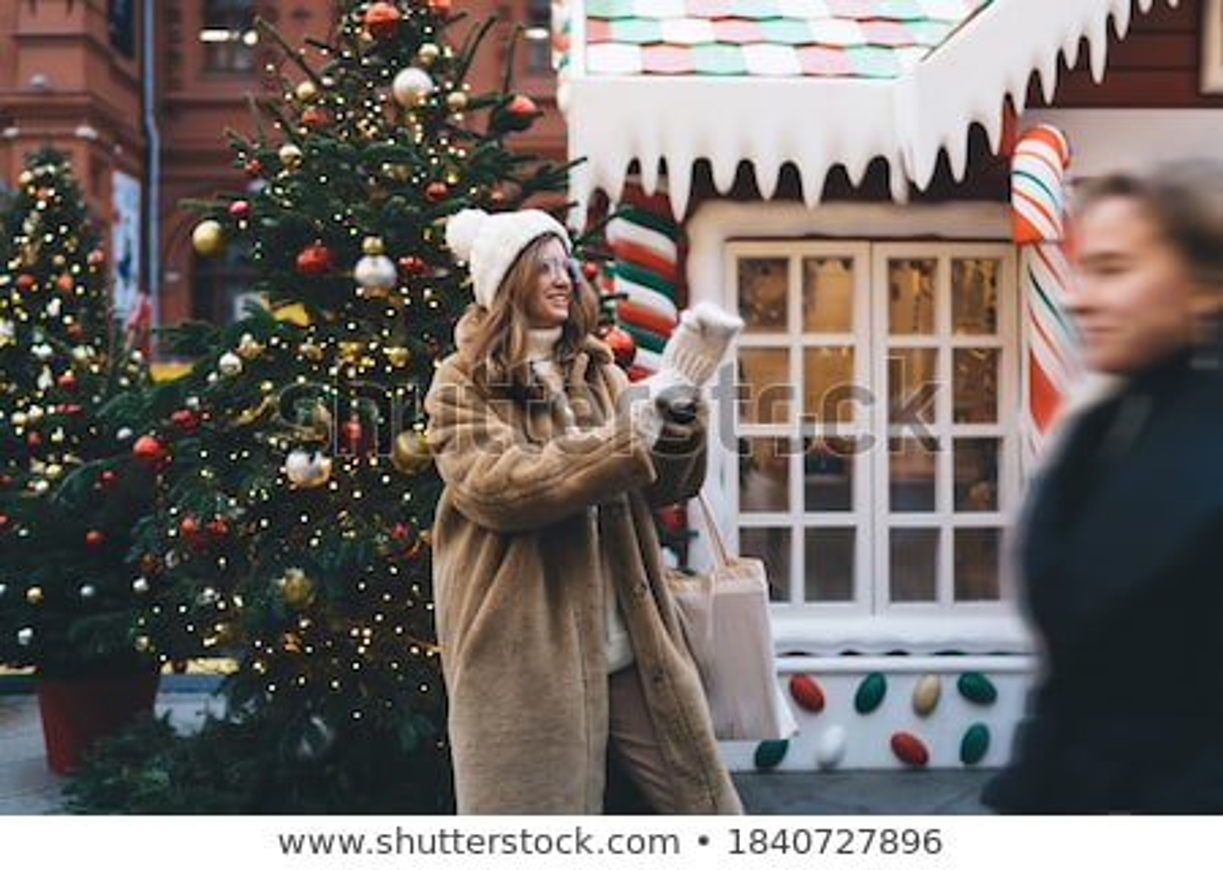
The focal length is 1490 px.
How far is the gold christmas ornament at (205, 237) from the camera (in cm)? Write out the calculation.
Edges: (207, 219), (207, 255)
Real span ≈ 11.1 cm
Span in pixels = 255 − 219 = 36 px
Depth = focal length × real span / span in pixels = 1490 × 11.1 / 36 = 459.4 cm
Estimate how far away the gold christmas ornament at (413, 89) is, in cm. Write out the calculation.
Edges: (391, 87), (434, 87)
Real span ≈ 13.2 cm
Span in pixels = 434 − 391 = 43 px
Depth = focal length × real span / span in pixels = 1490 × 13.2 / 43 = 457.4 cm
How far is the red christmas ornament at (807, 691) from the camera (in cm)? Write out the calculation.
Edges: (793, 674), (819, 712)
Real span ≈ 17.3 cm
Span in pixels = √((819 − 793)² + (712 − 674)²) = 46 px
Depth = focal length × real span / span in pixels = 1490 × 17.3 / 46 = 560.4 cm
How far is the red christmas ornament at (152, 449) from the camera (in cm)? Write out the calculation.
Edges: (131, 449), (167, 449)
Real span ≈ 11.5 cm
Span in pixels = 167 − 131 = 36 px
Depth = focal length × real span / span in pixels = 1490 × 11.5 / 36 = 476.0 cm
